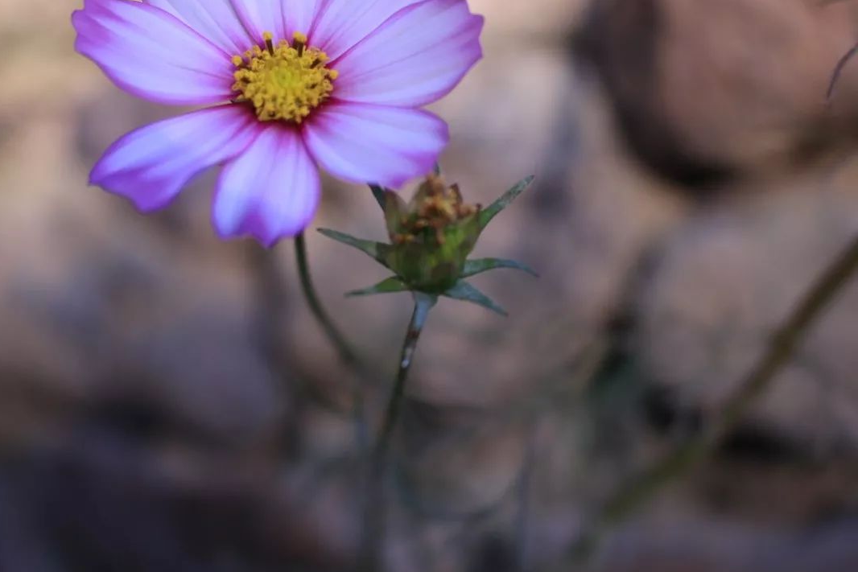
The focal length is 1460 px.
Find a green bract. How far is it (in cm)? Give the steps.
Pixel: (434, 242)
Edge pixels: (320, 232), (529, 267)
Size in the image = sqrt((529 - 320)^2 + (267 - 232)^2) = 212 px
Actual size: about 3.1 cm
Depth = focal length * actual size / size in the image = 1460 * 3.1 / 212 = 21.3 cm
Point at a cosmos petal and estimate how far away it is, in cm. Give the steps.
Pixel: (172, 154)
Edge pixels: (93, 183), (253, 117)
Size in the image = sqrt((253 - 93)^2 + (183 - 117)^2) = 173 px
Actual size: about 2.5 cm
Depth = focal length * actual size / size in the image = 1460 * 2.5 / 173 = 21.1 cm
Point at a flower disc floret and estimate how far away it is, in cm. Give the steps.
Pixel: (283, 79)
Edge pixels: (236, 80), (338, 76)
Size in the image = sqrt((338 - 236)^2 + (80 - 76)^2) = 102 px
Actual size: about 1.6 cm
Depth = focal length * actual size / size in the image = 1460 * 1.6 / 102 = 22.9 cm
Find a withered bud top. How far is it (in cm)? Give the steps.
Pixel: (431, 212)
Edge pixels: (390, 238), (460, 194)
Size in the image = sqrt((460 - 390)^2 + (238 - 194)^2) = 83 px
Actual size: about 1.2 cm
Depth = focal length * actual size / size in the image = 1460 * 1.2 / 83 = 21.1 cm
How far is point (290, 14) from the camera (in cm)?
23.9
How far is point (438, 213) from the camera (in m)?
0.214
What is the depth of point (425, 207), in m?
0.214
